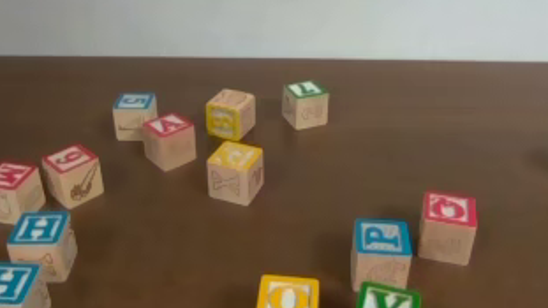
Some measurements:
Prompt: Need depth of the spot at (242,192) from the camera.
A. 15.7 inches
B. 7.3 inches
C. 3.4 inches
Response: A. 15.7 inches

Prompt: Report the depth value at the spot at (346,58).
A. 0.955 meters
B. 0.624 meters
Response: B. 0.624 meters

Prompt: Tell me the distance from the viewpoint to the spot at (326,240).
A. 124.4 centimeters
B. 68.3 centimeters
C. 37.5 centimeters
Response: C. 37.5 centimeters

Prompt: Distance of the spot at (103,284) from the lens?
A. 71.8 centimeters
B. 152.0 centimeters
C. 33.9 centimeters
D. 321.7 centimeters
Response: C. 33.9 centimeters

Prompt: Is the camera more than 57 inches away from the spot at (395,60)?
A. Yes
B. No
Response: B. No

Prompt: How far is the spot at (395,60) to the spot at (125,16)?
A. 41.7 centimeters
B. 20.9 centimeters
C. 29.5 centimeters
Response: C. 29.5 centimeters

